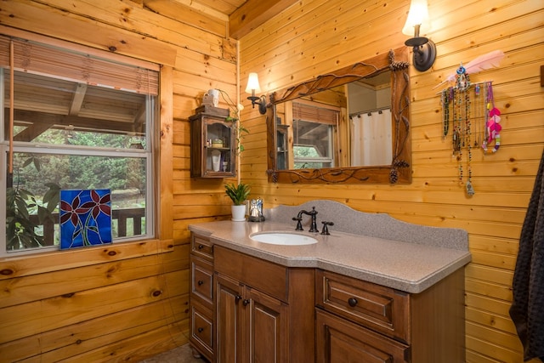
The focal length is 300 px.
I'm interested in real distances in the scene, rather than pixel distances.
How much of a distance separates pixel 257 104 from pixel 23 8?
62.9 inches

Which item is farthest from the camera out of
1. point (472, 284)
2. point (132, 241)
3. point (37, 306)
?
point (132, 241)

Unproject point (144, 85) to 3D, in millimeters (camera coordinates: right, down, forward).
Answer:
(-961, -727, 2246)

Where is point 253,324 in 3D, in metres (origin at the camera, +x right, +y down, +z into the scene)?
(-0.09, 0.72, 1.50)

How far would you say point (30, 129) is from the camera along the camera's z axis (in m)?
1.88

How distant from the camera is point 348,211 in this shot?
1.85m

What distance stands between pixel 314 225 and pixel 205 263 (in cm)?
78

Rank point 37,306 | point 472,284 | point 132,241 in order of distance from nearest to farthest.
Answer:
point 472,284, point 37,306, point 132,241

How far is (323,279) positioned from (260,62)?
6.49 feet

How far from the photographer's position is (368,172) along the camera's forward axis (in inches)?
69.4

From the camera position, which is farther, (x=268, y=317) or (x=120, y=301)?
(x=120, y=301)

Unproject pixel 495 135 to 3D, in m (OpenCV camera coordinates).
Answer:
(0.98, -0.20, 1.29)

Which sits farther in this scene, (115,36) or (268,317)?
(115,36)

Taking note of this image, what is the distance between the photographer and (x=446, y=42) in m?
1.45

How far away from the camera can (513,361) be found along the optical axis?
1258mm

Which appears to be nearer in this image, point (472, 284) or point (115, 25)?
point (472, 284)

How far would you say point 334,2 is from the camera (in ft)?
6.45

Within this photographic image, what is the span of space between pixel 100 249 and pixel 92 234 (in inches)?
5.1

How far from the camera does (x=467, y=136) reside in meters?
1.38

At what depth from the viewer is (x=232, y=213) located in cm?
245

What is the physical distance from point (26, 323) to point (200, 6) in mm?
2592

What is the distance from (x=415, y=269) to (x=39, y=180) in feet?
7.21

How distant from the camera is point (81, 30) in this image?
1.96 meters
